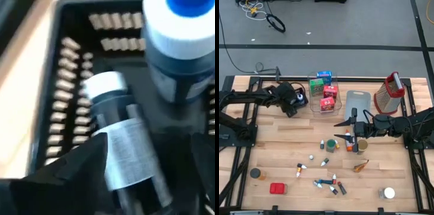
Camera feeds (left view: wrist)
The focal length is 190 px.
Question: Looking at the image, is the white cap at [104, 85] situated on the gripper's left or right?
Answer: left

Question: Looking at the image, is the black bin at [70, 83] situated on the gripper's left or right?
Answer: left

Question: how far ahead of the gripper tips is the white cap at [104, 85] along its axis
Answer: ~2.3 cm

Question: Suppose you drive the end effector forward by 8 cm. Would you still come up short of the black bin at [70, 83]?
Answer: nope

